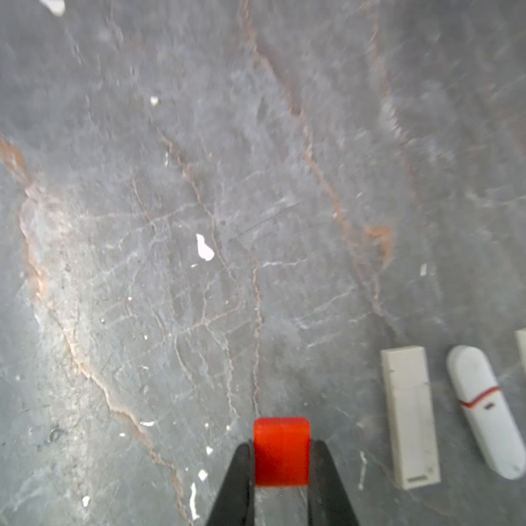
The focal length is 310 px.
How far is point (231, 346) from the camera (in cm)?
13.6
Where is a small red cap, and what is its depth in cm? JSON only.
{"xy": [281, 437], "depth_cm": 9.0}
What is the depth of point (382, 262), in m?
0.15
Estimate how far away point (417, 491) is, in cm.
14.5
